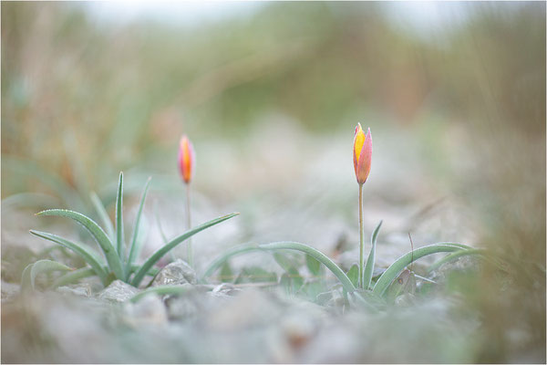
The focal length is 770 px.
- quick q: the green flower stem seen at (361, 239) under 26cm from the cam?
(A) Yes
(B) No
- (B) No
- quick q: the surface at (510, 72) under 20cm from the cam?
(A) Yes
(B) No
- (B) No
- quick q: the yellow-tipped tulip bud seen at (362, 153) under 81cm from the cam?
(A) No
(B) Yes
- (B) Yes
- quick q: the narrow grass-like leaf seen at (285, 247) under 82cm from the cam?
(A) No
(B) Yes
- (B) Yes
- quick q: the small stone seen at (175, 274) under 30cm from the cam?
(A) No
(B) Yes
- (A) No
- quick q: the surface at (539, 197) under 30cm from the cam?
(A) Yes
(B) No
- (B) No
